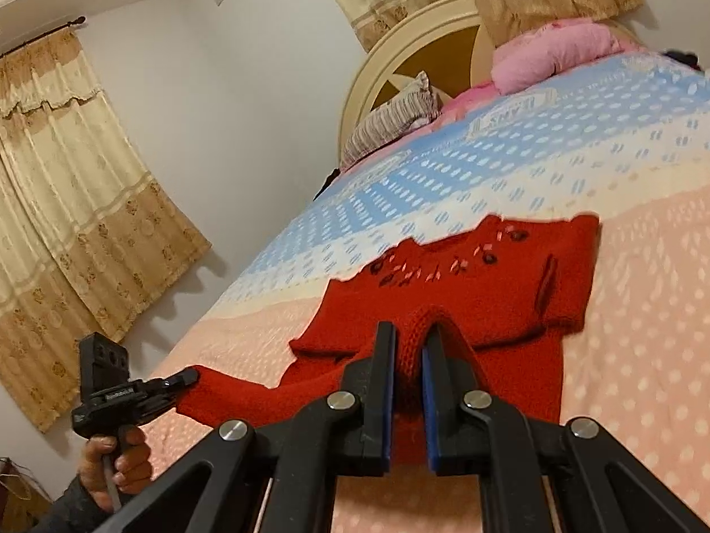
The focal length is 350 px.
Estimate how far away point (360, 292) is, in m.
0.554
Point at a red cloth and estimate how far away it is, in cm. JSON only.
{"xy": [504, 288], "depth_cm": 36.7}
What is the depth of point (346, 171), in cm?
191.9
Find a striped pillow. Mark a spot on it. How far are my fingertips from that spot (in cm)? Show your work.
Where the fingertips would meet: at (405, 336), depth ≈ 12.9 cm
Striped pillow: at (416, 101), depth ≈ 171.5 cm
Ahead = object depth - fingertip depth = 171.5 - 12.9 = 158.6 cm
Right of the fingertips ≈ 6.9 cm
Down from the fingertips ≈ -75.3 cm
Total distance = √(ahead² + right² + down²) = √(158.6² + 6.9² + (-75.3)²) = 175.7 cm
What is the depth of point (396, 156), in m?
1.375
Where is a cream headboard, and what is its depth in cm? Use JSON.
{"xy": [444, 41], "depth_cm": 167.0}
